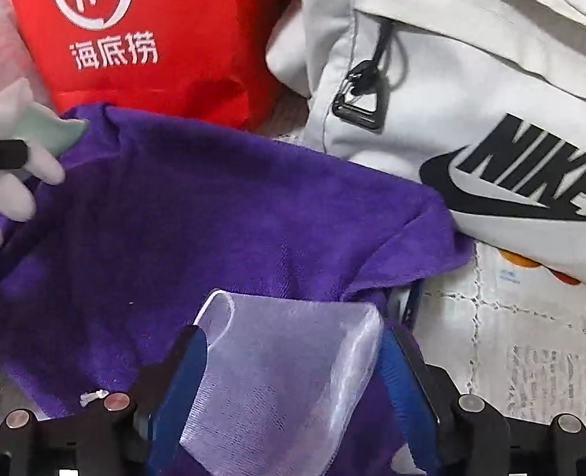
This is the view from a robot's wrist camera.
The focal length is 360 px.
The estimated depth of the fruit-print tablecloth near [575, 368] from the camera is 16.4cm.
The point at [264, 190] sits 24.4cm from the camera.
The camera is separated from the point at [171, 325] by 18.8cm.
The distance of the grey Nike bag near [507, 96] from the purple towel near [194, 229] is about 20.4cm.
